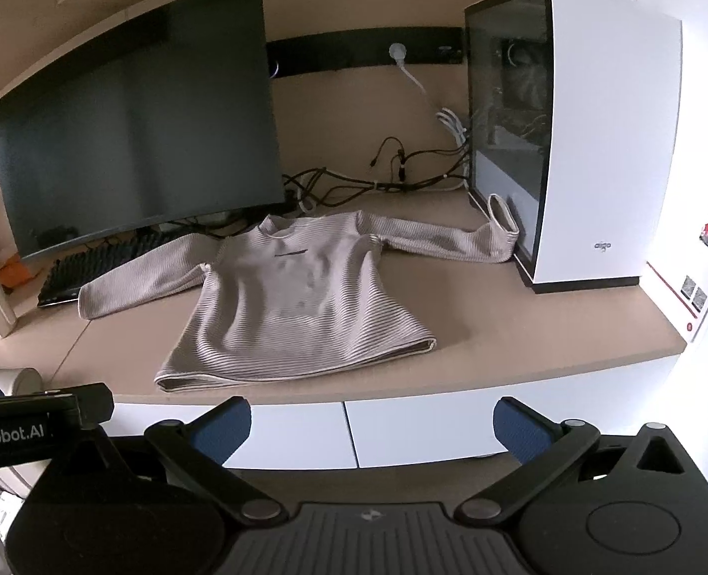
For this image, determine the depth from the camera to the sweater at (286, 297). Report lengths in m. I'd say 0.531 m.
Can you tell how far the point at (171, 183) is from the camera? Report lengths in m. The camera is 0.608 m from the point at (171, 183).
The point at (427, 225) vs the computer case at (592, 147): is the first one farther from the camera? yes
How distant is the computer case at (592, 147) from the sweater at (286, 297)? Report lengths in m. About 0.453 m apart.
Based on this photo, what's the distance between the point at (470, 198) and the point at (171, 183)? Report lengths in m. That's roughly 0.594 m.
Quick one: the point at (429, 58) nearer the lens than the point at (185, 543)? no
